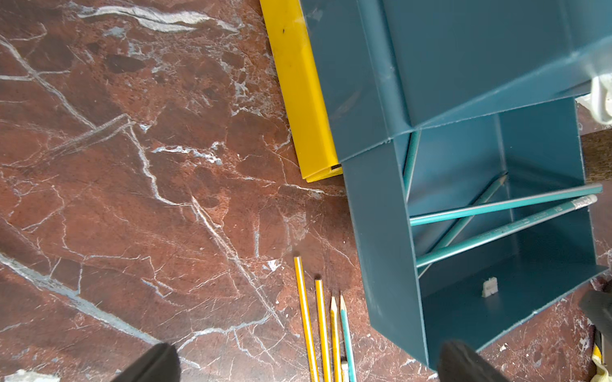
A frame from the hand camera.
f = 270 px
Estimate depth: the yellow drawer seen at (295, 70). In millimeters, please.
221 millimeters

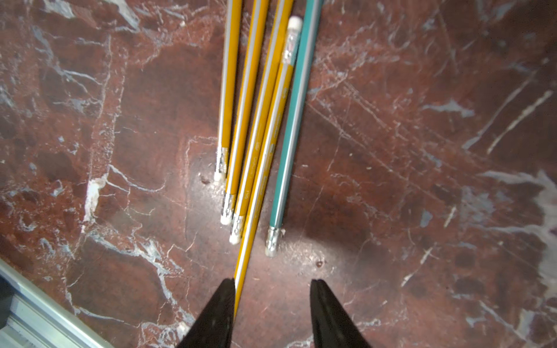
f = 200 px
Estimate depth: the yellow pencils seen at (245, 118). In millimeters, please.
109 millimeters

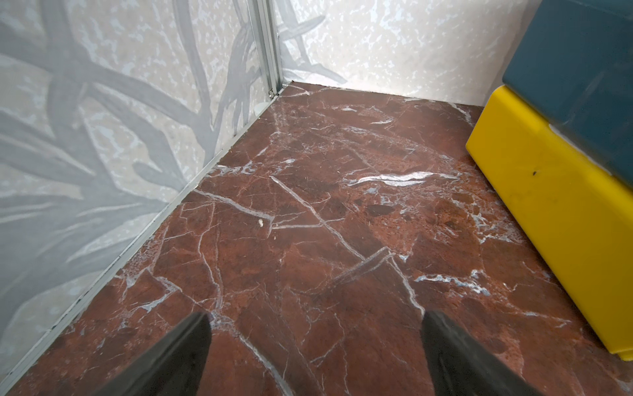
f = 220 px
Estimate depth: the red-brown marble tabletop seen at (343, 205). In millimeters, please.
235 millimeters

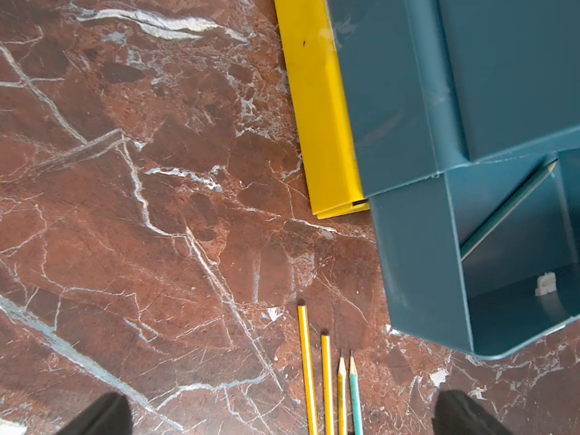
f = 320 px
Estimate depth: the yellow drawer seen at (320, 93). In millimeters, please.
220 millimeters

